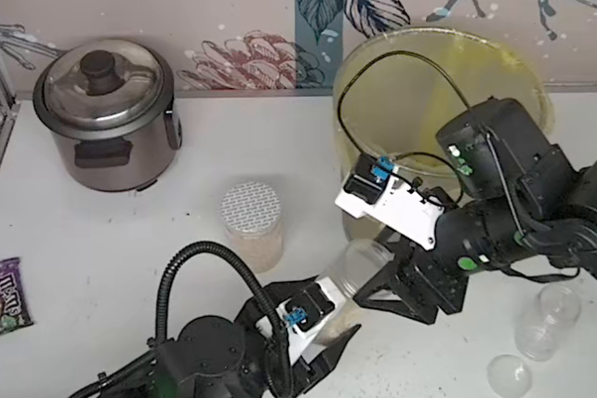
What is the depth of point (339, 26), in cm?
118.9
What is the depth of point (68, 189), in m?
1.096
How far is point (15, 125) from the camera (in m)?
1.209
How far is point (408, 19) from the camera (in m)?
1.175
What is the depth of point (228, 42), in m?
1.208
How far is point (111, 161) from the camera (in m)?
0.969
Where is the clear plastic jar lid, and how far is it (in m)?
(507, 375), 0.908 m
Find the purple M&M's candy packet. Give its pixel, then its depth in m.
(7, 311), 0.947 m
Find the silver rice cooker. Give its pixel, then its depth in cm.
(106, 104), 98.7 cm
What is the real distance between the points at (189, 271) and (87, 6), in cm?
75.4
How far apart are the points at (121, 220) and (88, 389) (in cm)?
48.2
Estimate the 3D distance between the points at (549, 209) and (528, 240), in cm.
3.1
